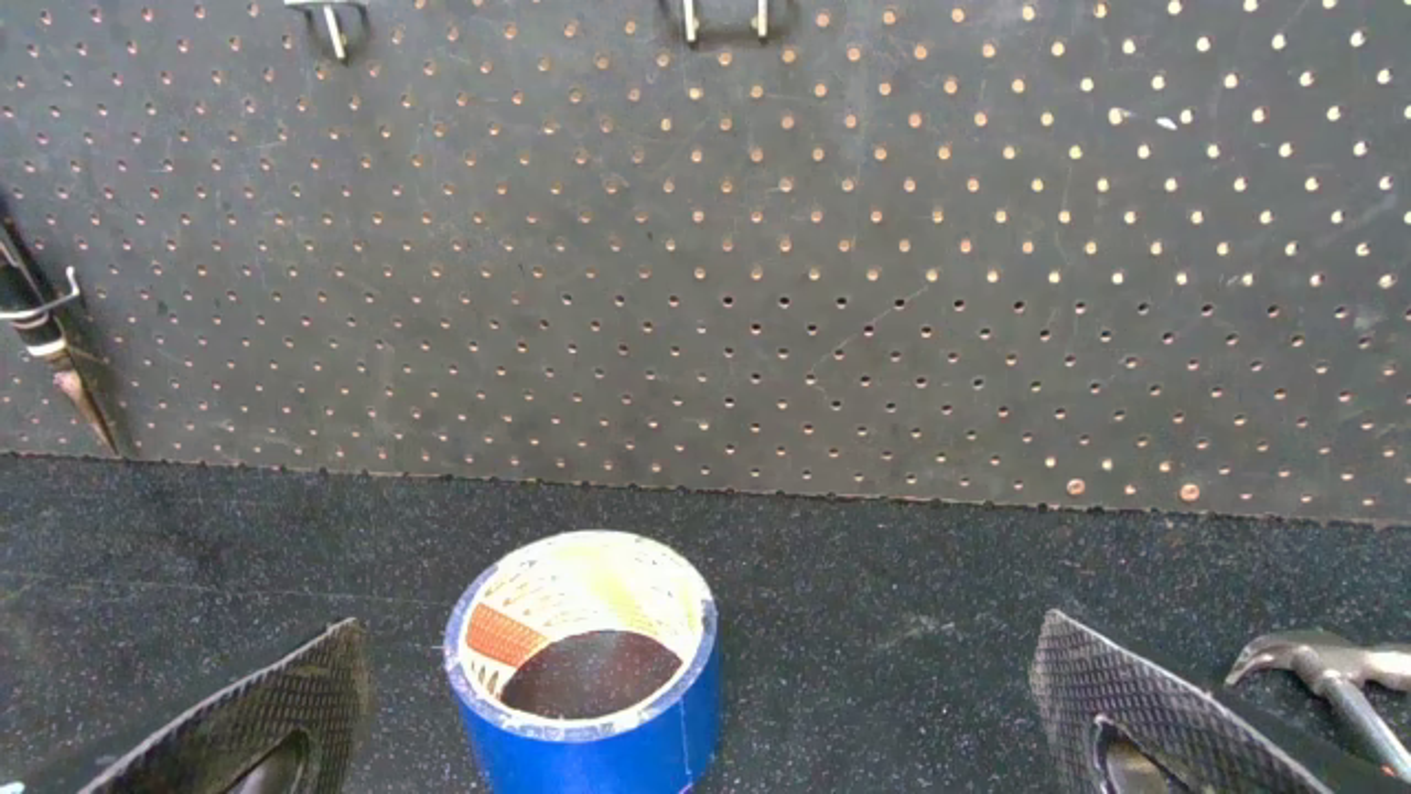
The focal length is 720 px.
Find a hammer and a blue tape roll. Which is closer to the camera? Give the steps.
Hammer: at (1326, 660), depth ≈ 25.7 cm
Blue tape roll: at (640, 750), depth ≈ 21.3 cm
Depths: 21.3 < 25.7
Closer: blue tape roll
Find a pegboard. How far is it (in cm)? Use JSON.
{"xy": [929, 250], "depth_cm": 30.7}
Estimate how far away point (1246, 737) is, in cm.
6.4
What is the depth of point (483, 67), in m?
0.303
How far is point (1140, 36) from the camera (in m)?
0.263
